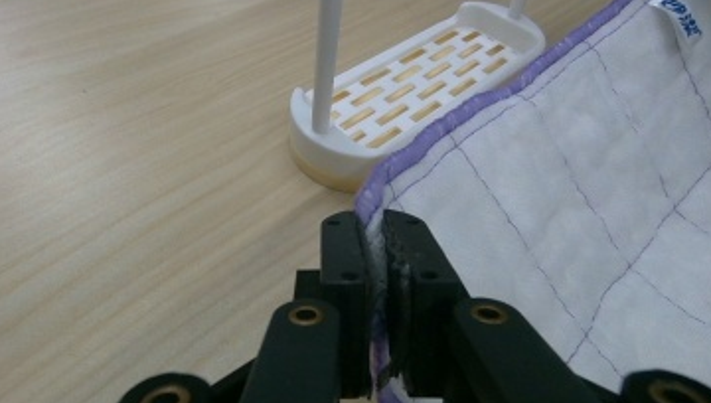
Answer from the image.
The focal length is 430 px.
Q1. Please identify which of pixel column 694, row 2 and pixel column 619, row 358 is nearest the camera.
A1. Pixel column 619, row 358.

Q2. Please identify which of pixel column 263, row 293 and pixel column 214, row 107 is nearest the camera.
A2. Pixel column 263, row 293.

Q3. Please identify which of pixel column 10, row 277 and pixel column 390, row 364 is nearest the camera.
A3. Pixel column 390, row 364.

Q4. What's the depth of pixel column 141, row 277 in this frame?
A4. 164 millimeters.

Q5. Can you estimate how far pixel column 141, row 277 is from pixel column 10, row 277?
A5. 50 millimeters.

